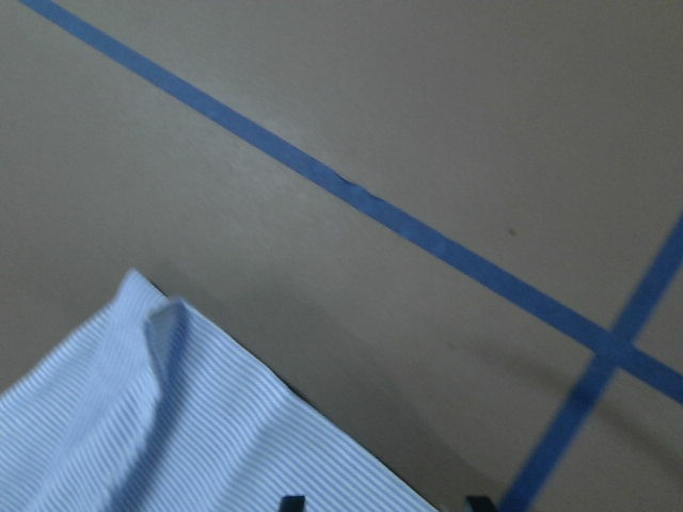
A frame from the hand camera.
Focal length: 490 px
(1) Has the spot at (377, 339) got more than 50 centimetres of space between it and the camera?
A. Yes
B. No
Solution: B
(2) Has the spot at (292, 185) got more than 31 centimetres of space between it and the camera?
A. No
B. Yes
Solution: A
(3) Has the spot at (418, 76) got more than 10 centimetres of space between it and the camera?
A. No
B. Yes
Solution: B
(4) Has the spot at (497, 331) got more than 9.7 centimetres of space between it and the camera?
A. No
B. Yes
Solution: B
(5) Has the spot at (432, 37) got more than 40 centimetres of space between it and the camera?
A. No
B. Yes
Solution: A
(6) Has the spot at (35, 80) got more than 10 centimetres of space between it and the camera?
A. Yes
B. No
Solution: A
